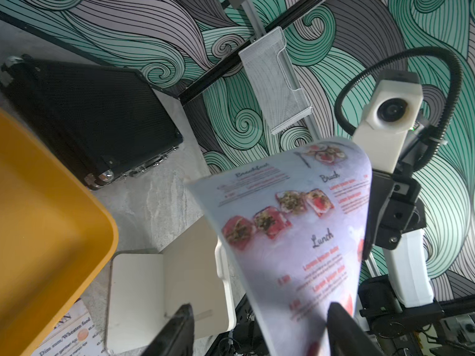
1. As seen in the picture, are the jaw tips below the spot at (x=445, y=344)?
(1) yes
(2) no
2
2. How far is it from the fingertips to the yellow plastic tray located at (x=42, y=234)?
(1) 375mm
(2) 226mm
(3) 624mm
1
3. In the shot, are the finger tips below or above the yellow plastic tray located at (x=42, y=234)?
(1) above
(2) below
2
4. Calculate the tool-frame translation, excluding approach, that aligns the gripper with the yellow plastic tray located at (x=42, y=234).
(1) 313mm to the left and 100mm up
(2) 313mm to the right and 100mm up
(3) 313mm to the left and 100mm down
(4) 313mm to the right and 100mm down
3
